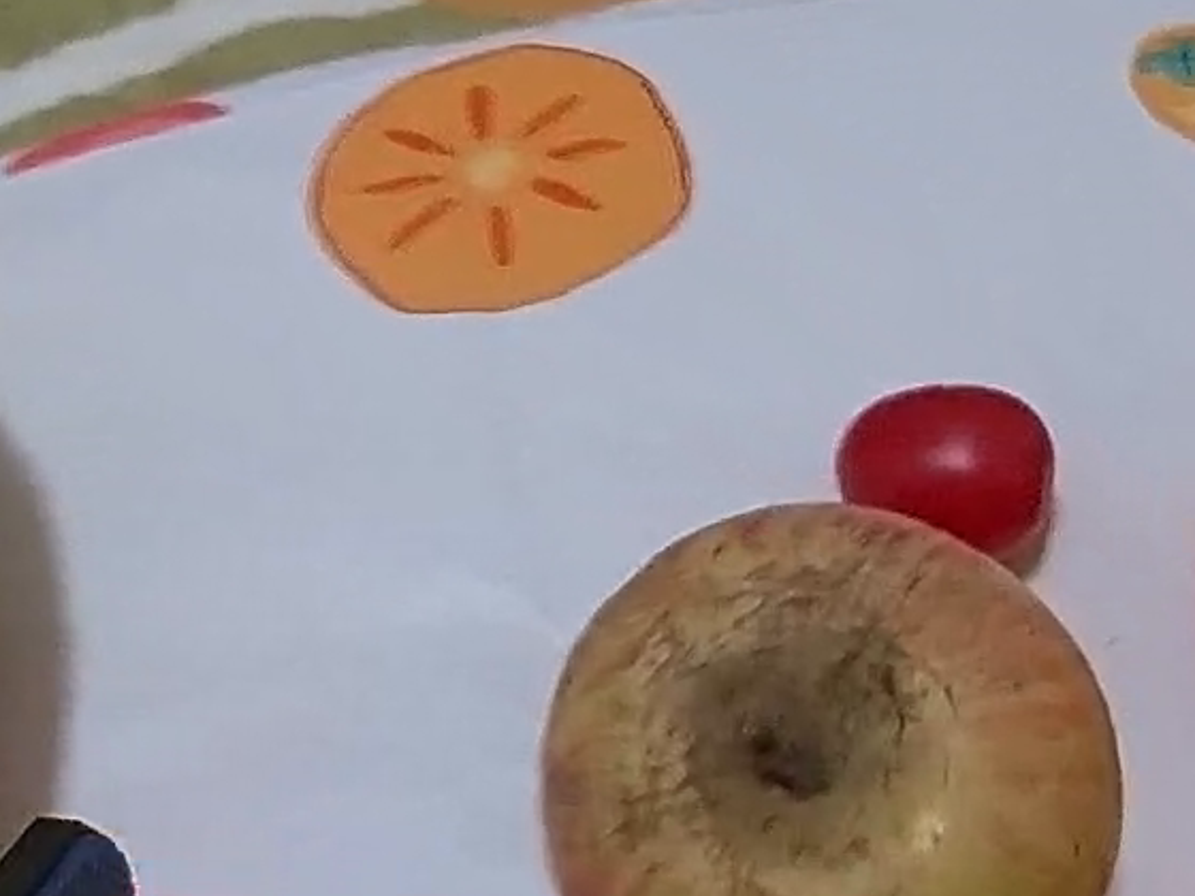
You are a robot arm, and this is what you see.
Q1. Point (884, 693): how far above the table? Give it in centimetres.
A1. 5.5

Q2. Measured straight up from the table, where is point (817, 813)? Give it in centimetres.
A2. 5.3

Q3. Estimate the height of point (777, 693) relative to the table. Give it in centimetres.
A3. 5.5

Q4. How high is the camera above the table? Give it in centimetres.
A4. 19.2

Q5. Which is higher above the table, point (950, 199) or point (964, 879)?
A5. point (964, 879)

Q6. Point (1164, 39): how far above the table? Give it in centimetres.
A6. 0.0

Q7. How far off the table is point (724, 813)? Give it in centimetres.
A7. 5.3

